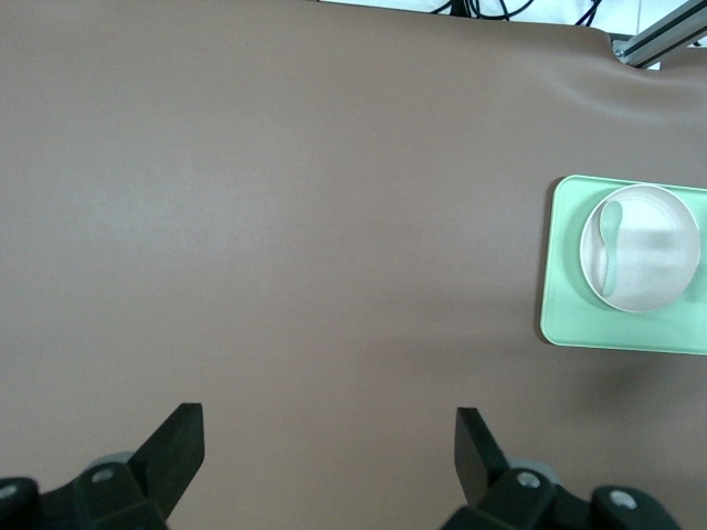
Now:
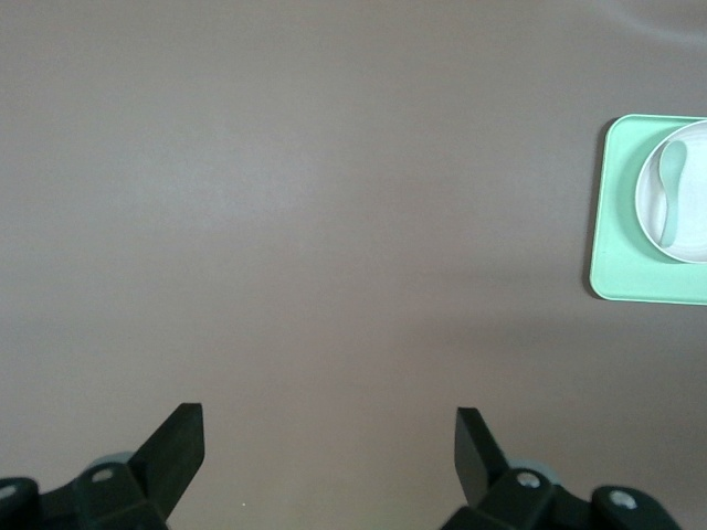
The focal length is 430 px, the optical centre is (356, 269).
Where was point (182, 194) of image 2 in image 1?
[141, 231]
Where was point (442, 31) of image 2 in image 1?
[407, 88]
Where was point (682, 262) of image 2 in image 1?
[620, 310]
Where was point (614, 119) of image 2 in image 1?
[561, 178]
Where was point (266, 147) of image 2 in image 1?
[232, 187]
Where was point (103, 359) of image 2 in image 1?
[40, 404]
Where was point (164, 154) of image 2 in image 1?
[123, 189]
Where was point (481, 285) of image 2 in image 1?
[439, 329]
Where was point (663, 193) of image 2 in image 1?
[603, 247]
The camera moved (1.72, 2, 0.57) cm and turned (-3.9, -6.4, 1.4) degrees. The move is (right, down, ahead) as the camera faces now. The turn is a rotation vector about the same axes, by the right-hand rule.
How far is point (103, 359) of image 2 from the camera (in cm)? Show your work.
In image 1: (40, 404)
Lens distortion: small
Without the rotation = (40, 404) rotated by (3.9, 6.4, -1.4) degrees = (116, 371)
Parallax in x = 116 - 103 = 13 px
Pixels from centre = 116 - 356 = -240 px
Depth = (focal length * move right - pixels from centre * move ahead) / parallax = (430 * 1.72 - (-240) * 0.57) / 13 = (739.6 - (-136.8)) / 13 = 876.4 / 13 = 67.4 cm
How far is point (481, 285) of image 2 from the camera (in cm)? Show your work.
In image 1: (439, 329)
Lens distortion: small
Without the rotation = (439, 329) rotated by (3.9, 6.4, -1.4) degrees = (490, 298)
Parallax in y = 298 - 285 = 13 px
Pixels from centre = 298 - 269 = 29 px
Depth = (focal length * move down - pixels from centre * move ahead) / parallax = (430 * 2 - 29 * 0.57) / 13 = (860 - 16.53) / 13 = 843.47 / 13 = 64.9 cm
